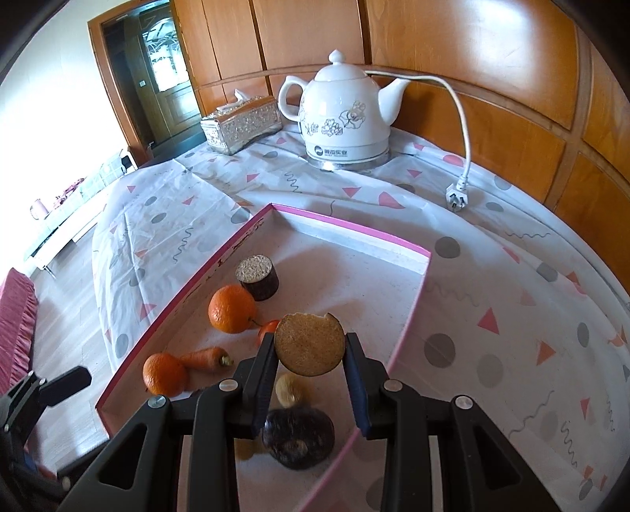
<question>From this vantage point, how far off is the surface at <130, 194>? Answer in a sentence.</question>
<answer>The surface at <130, 194> appears at a camera distance of 18 in.</answer>
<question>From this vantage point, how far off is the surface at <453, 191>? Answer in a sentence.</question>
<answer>The surface at <453, 191> appears at a camera distance of 10 in.</answer>
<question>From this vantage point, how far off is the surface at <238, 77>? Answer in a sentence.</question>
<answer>The surface at <238, 77> appears at a camera distance of 25 in.</answer>
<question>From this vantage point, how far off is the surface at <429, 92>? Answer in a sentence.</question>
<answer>The surface at <429, 92> appears at a camera distance of 11 in.</answer>
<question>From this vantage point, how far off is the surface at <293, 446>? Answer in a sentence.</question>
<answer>The surface at <293, 446> appears at a camera distance of 5 in.</answer>
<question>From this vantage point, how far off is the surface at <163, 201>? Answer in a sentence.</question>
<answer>The surface at <163, 201> appears at a camera distance of 16 in.</answer>
